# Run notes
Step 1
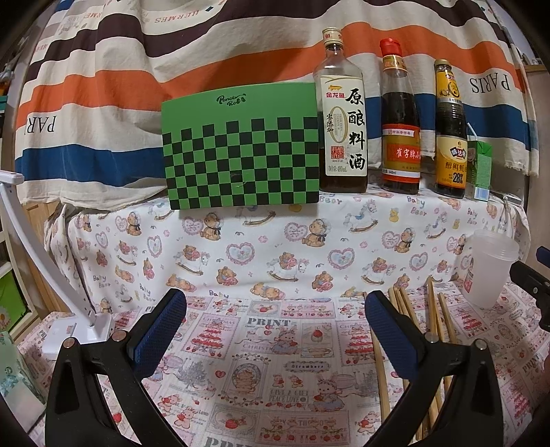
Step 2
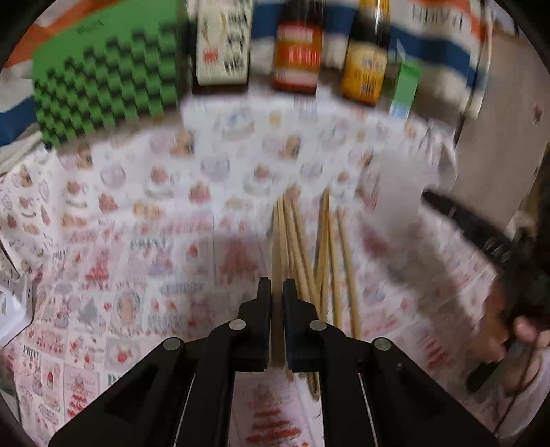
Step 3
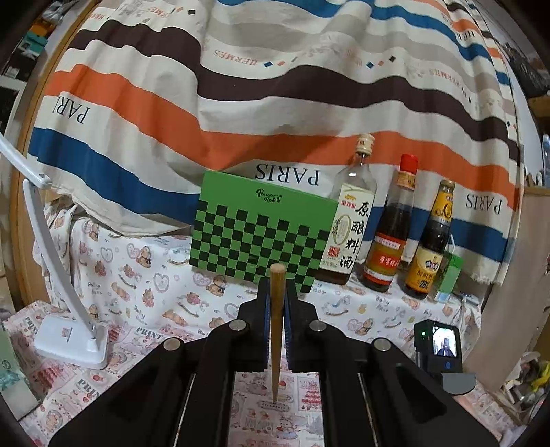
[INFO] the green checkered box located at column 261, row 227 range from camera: 0.264m
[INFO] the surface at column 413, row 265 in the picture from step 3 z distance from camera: 0.357m
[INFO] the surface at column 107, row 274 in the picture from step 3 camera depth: 0.305m
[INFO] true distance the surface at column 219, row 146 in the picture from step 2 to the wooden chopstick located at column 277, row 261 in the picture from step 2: 0.147m
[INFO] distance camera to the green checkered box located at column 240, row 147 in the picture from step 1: 0.206m
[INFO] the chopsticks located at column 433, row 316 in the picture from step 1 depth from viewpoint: 0.203m
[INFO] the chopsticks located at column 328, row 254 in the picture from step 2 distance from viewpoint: 0.241m
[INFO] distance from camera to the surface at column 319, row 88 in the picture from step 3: 0.285m
